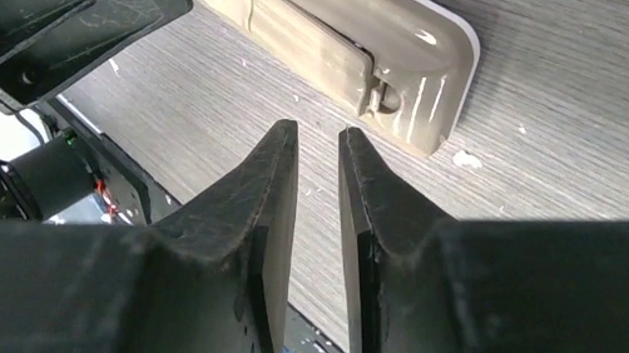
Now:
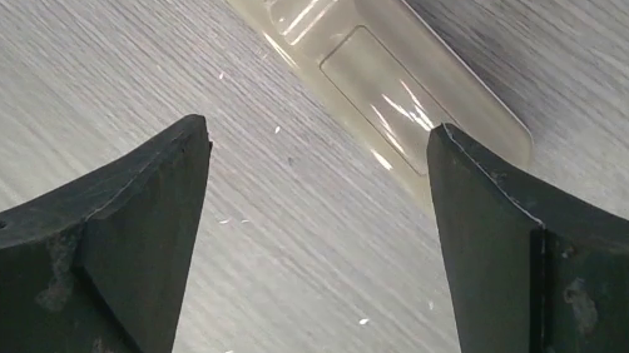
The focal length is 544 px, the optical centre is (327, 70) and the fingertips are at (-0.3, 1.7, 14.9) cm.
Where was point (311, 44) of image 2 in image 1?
[233, 12]
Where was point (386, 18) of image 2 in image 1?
out of view
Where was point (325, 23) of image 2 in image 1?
out of view
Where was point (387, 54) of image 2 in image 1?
out of view
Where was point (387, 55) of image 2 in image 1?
out of view
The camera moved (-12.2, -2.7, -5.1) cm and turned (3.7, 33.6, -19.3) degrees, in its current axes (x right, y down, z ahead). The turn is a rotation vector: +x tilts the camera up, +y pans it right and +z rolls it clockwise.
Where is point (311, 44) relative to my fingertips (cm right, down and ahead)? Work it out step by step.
In image 1: (233, 12)
Lens distortion: small
Corrected for the turn = (233, 12) rotated by (-3.7, -33.6, 19.3) degrees = (-145, -69)
Parallax in x = -145 - 311 = -456 px
Pixels from centre = -145 - 327 = -472 px
Depth = (focal length · move right - pixels from centre · move ahead) / parallax = (544 · (-12.2) - (-472) · (-5.1)) / (-456) = (-6636.8 - 2407.2) / (-456) = -9044 / (-456) = 19.8 cm
Right of the camera = (x - centre x) · depth / focal length = (311 - 327) · 19.8 / 544 = -0.6 cm
Down from the camera = (y - centre y) · depth / focal length = (44 - 70) · 19.8 / 544 = -0.9 cm
From the fingertips = (right, down, depth) - fingertips = (-0.6, -0.9, 19.8) - (-0.3, 1.7, 14.9) = (-0.3, -2.6, 4.9) cm
Would the fingertips close on that exact spot? no
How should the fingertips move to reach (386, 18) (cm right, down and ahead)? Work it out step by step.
In image 1: out of view, so can't triangulate
Depth by eye ≈ 19.2 cm
Right of the camera = (x - centre x) · depth / focal length = (386 - 327) · 19.2 / 544 = 2.1 cm
Down from the camera = (y - centre y) · depth / focal length = (18 - 70) · 19.2 / 544 = -1.8 cm
From the fingertips = (right, down, depth) - fingertips = (2.1, -1.8, 19.2) - (-0.3, 1.7, 14.9) = (2.4, -3.5, 4.3) cm
Would the fingertips close on that exact spot? no
